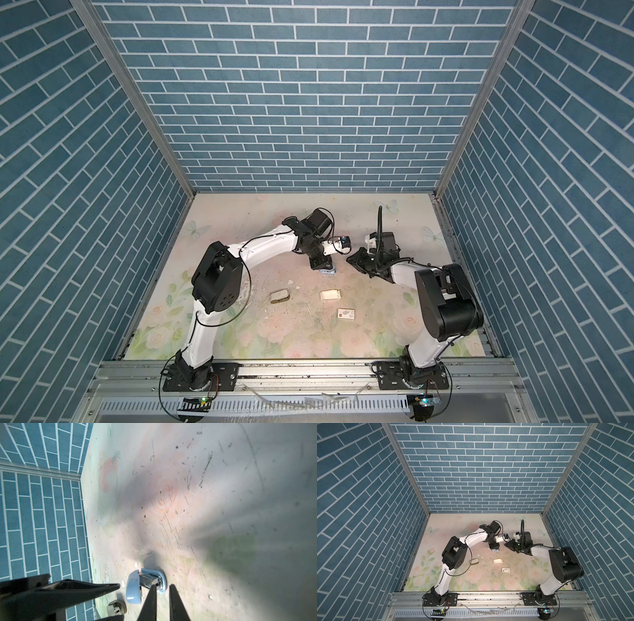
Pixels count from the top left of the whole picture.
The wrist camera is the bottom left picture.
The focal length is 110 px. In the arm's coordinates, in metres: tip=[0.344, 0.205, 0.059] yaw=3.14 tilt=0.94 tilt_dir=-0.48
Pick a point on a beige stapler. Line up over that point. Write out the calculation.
Beige stapler: at (116, 608)
Going straight down, the gripper lands at: (191, 573)
Gap right in the picture ≈ -0.198 m
Gap up in the picture ≈ -0.153 m
Picture right, in the arm's axes = (cos(yaw), sin(yaw)) = (cos(3.14), sin(3.14)) = (-1.000, 0.002)
Picture up, in the arm's axes = (-sin(yaw), cos(yaw)) = (-0.002, -1.000)
Move = gap right × picture right + gap up × picture up = -0.198 × (-1.000, 0.002) + (-0.153) × (-0.002, -1.000) = (0.198, 0.153) m
Target = tip + move = (0.344, 0.205) + (0.198, 0.153) = (0.542, 0.358) m
Distance to move = √(0.198² + 0.153²) = 0.250 m
Already lined up (within 0.02 m)? 0.250 ≥ 0.02, so no
